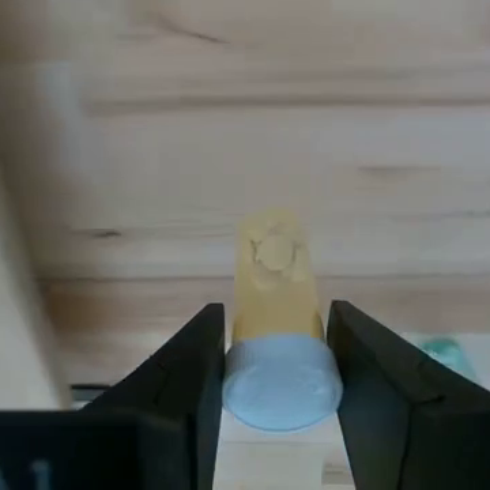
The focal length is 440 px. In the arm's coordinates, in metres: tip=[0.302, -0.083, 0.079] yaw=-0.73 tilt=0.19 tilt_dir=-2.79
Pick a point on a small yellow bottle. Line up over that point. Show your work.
Small yellow bottle: pixel (272, 294)
Where the gripper would land: (272, 320)
Error right in the picture ~ -0.001 m
Error up in the picture ~ 0.009 m
Picture right, in the arm's axes = (cos(yaw), sin(yaw)) = (cos(-0.73), sin(-0.73)) = (0.745, -0.667)
Picture up, in the arm's axes = (-sin(yaw), cos(yaw)) = (0.667, 0.745)
Move = error right * picture right + error up * picture up = -0.001 * (0.745, -0.667) + 0.009 * (0.667, 0.745) = (0.005, 0.007) m
Target = tip + move = (0.302, -0.083) + (0.005, 0.007) = (0.307, -0.076) m
Length of the move = sqrt(0.005**2 + 0.007**2) = 0.009 m
Lined up already (within 0.02 m)? 0.009 < 0.02, so yes
